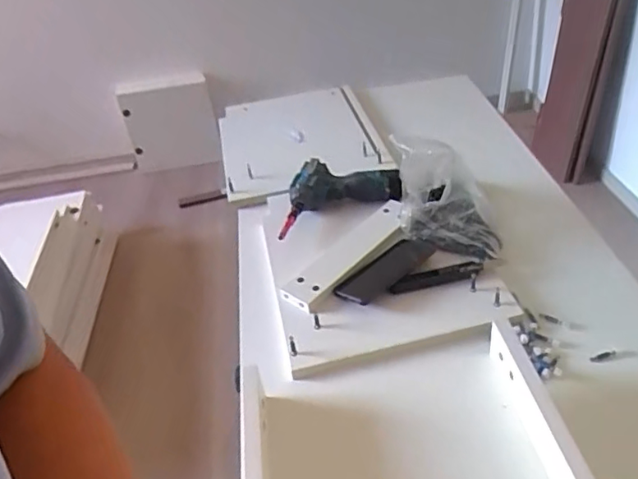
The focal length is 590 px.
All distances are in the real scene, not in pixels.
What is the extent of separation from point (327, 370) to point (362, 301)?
0.120 meters

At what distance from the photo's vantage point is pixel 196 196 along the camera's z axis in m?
2.888

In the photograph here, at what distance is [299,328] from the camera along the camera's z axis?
89.2cm

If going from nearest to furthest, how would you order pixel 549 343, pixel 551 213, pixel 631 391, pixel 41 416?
pixel 41 416 < pixel 631 391 < pixel 549 343 < pixel 551 213

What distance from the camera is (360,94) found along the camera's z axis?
148.6 centimetres

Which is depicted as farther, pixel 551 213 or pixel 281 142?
pixel 281 142

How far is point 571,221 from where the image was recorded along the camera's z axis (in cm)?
107.2

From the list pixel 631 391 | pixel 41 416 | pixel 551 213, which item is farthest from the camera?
pixel 551 213

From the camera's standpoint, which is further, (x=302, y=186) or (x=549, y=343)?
(x=302, y=186)

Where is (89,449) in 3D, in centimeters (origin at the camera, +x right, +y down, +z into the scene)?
(-15.0, 13.8, 39.8)

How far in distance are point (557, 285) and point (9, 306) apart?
0.837 metres

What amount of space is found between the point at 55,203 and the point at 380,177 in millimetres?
1619

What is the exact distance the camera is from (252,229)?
1.165 m

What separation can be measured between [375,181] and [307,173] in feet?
0.441

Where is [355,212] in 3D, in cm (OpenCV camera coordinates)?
(7.1, -5.2, 111.7)

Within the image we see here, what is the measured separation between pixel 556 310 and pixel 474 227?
7.61 inches

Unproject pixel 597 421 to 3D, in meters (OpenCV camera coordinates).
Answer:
(0.341, 0.223, 0.697)

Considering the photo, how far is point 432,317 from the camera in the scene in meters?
0.876

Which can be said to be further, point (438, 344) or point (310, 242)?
point (310, 242)

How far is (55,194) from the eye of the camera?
7.602 feet

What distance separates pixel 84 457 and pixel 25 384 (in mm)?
61

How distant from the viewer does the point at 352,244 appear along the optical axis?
1.108 metres

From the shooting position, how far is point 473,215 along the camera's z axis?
101.9cm
